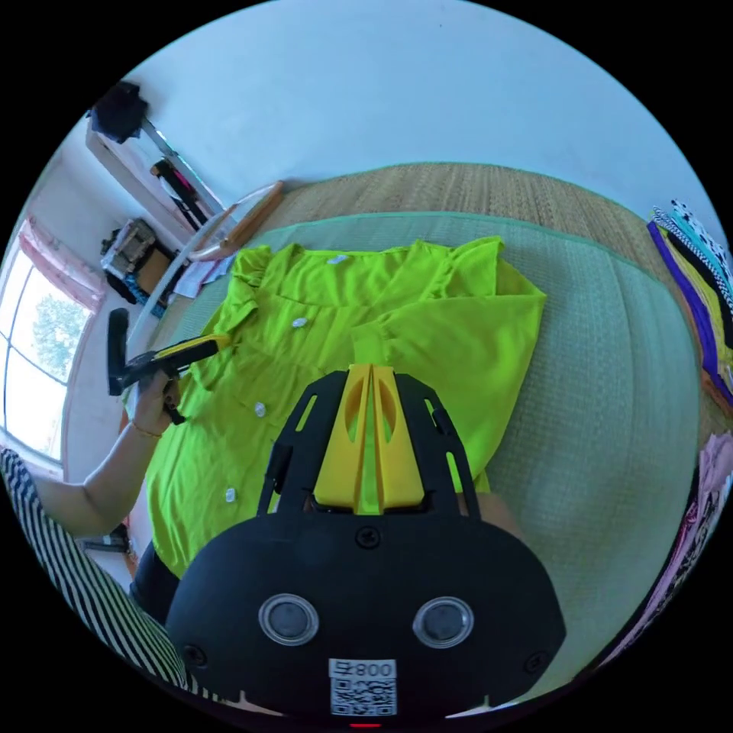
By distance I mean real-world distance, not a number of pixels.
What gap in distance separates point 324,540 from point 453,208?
21.91 inches

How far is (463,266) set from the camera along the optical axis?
0.26 meters

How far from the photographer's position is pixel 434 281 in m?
0.30

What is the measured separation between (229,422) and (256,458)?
0.11 m

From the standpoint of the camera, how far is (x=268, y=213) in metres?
0.70

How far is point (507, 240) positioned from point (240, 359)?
0.58m

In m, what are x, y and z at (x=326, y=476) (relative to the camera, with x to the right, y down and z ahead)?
(-0.014, 0.033, 0.065)

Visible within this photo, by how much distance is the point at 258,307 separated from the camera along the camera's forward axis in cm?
43.7

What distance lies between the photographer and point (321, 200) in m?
0.58

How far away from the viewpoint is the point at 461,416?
0.743 ft

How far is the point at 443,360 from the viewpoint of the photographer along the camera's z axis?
0.25 meters

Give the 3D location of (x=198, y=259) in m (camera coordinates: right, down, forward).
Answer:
(-0.847, -0.566, 0.767)

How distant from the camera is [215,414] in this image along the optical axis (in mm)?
385

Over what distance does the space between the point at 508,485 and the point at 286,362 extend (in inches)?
14.86

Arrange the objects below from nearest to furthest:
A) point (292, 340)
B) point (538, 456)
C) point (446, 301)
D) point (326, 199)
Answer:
point (538, 456), point (446, 301), point (292, 340), point (326, 199)

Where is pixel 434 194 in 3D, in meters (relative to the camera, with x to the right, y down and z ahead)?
(0.161, -0.447, 0.407)

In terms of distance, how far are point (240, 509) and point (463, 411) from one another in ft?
1.27

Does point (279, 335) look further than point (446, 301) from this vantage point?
Yes

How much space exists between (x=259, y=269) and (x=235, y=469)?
0.47 metres

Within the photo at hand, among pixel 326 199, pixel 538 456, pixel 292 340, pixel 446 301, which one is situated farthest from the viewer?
pixel 326 199

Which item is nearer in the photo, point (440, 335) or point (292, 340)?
point (440, 335)

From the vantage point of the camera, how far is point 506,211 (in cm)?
32.2
